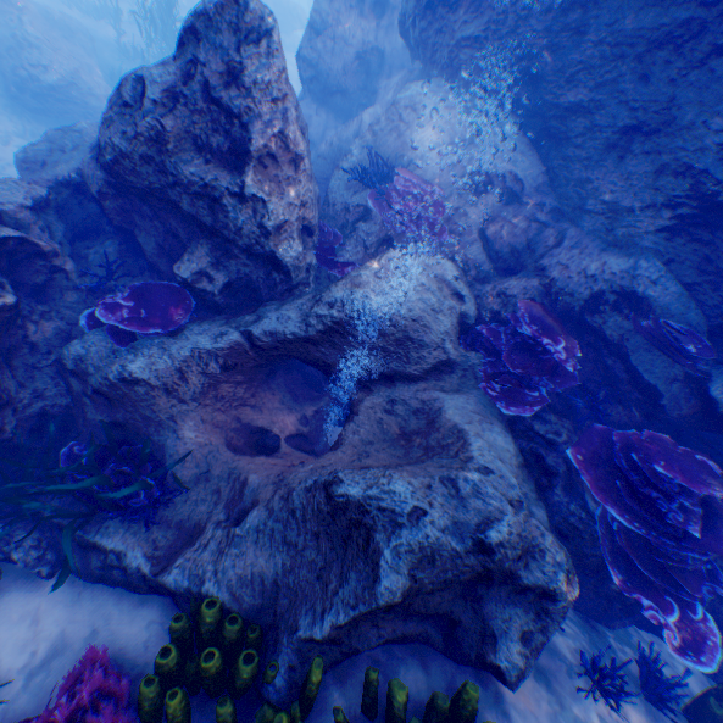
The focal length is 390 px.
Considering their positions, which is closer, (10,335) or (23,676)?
(23,676)

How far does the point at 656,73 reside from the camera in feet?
16.6

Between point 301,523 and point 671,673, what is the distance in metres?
5.31

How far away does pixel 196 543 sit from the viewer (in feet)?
13.4

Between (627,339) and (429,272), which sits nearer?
(429,272)

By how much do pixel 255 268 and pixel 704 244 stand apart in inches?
225

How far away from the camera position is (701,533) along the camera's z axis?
4176 mm

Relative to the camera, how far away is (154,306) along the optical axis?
4.86 m

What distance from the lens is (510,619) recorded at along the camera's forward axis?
364cm

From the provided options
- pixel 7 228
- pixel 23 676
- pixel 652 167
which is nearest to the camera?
pixel 23 676

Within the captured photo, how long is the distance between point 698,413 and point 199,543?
5.99 metres

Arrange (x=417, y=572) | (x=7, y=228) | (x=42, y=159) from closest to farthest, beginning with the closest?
(x=417, y=572) → (x=7, y=228) → (x=42, y=159)

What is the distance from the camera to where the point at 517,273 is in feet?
20.2

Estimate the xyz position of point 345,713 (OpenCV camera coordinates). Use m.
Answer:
(-0.14, 2.99, 3.37)

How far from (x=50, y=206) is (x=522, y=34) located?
7.48 meters

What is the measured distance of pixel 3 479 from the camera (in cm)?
449

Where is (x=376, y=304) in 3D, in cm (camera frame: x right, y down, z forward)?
(16, -68, 459)

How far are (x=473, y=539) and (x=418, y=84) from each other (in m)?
7.55

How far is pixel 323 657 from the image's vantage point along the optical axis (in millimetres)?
3418

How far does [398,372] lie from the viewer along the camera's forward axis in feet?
16.2

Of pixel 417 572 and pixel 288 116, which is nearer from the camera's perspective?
pixel 417 572

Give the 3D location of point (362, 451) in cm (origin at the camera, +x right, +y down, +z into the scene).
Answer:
(1, 103, 449)

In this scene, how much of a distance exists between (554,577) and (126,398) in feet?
16.3
